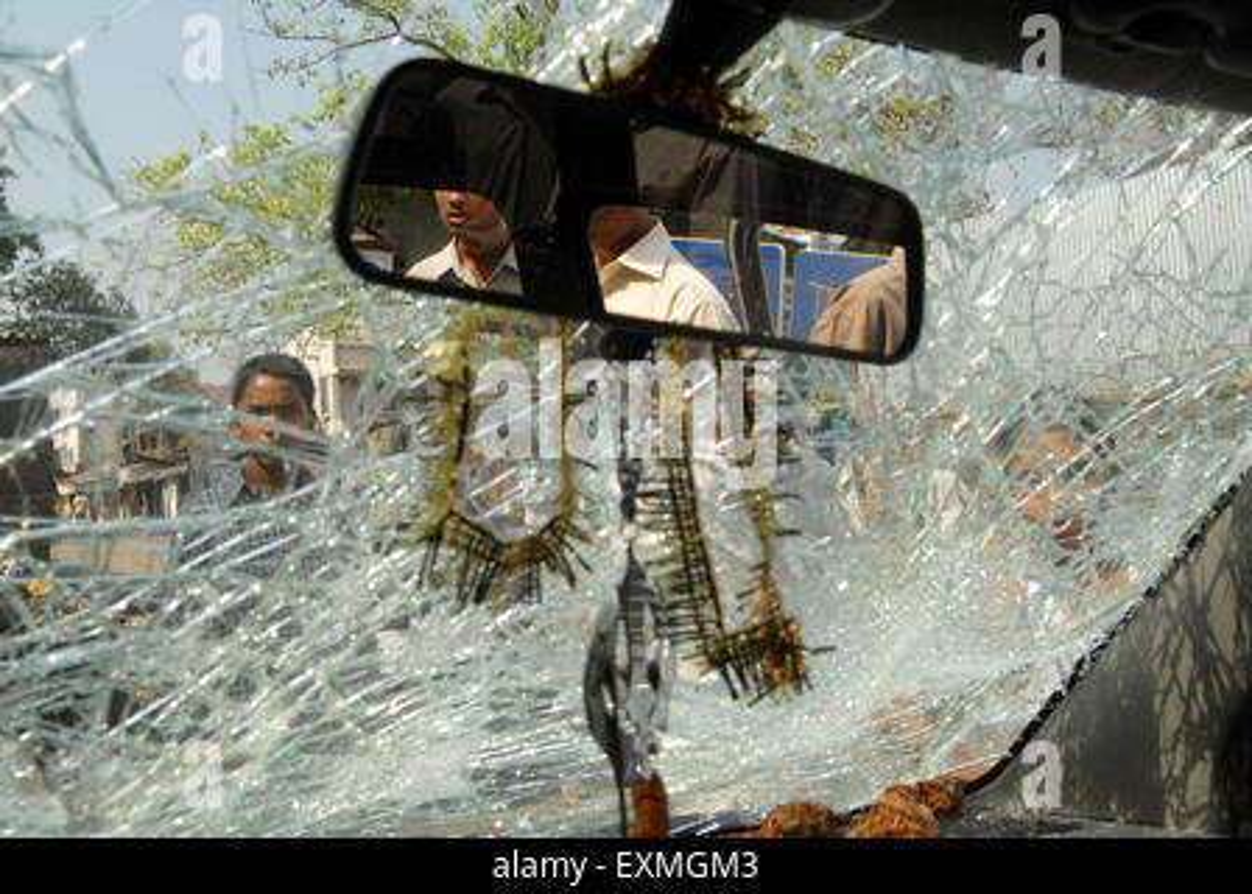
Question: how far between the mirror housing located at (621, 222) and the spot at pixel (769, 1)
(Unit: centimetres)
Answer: roughly 10.1 cm

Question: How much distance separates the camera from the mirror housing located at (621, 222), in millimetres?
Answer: 519 mm, roughly.

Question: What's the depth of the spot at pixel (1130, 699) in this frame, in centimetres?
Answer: Estimated at 71.3 cm.

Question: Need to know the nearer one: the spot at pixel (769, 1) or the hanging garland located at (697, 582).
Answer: The spot at pixel (769, 1) is nearer.

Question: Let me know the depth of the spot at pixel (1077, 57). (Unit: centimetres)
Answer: It's roughly 55.5 cm from the lens.

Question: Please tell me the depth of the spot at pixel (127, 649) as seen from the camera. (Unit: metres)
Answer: Its depth is about 0.545 m.

